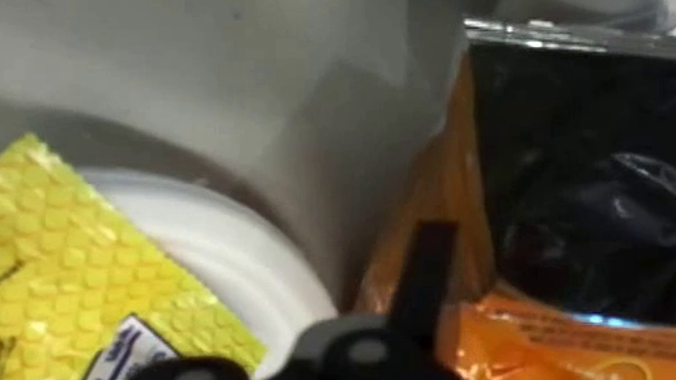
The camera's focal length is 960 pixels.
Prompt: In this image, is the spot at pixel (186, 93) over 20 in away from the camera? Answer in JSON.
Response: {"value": false}

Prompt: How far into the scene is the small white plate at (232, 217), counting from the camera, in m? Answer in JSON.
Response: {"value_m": 0.18}

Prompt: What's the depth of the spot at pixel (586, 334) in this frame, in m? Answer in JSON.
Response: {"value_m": 0.17}

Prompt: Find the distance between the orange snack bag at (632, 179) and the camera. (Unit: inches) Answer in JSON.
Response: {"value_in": 7}

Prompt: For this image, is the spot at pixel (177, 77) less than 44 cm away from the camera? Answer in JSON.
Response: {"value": true}

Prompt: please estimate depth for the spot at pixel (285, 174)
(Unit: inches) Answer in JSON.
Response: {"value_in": 8}

